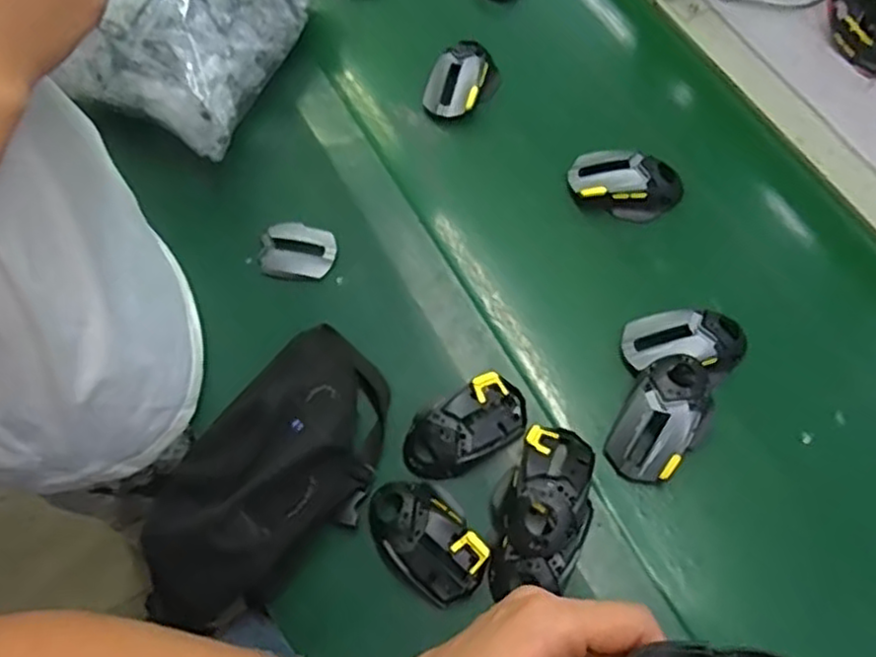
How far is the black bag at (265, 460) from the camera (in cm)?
62.6
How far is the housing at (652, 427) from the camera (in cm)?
64.6
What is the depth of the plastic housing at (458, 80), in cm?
81.3
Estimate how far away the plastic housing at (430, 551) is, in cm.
61.6
